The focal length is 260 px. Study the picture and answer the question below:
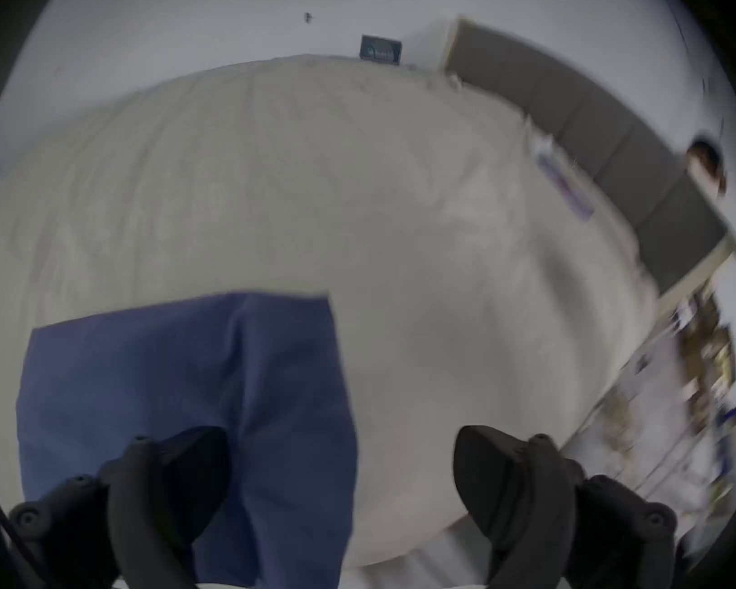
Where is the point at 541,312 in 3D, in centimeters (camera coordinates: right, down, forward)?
(20.5, 1.8, 26.1)

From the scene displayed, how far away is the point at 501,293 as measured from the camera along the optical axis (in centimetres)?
24.8

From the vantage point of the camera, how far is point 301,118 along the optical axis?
297 millimetres

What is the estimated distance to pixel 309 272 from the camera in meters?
0.187

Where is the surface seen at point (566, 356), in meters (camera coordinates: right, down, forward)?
(0.245, 0.071, 0.249)

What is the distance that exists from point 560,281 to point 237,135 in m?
0.467

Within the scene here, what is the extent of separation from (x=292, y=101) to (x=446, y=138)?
266 mm

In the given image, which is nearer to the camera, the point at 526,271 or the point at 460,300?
the point at 460,300

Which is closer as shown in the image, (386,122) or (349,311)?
(349,311)

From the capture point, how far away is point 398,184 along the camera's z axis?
27.4 centimetres

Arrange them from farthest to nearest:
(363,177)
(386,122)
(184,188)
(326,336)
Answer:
(386,122)
(363,177)
(184,188)
(326,336)

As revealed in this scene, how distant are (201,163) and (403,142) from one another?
27.0cm

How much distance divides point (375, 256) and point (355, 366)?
0.094 metres

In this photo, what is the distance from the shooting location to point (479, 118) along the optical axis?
553 mm

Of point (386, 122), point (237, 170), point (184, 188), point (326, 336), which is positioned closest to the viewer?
point (326, 336)

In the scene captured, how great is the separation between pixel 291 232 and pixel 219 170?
0.114 m

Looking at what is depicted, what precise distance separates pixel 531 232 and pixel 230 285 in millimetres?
392

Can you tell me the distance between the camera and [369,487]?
13.2 cm

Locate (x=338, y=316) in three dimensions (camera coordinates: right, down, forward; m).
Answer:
(-0.021, 0.015, 0.179)

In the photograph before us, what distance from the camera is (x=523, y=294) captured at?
0.261 m

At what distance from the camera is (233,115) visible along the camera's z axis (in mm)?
269

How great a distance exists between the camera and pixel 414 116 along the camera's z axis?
0.408 m
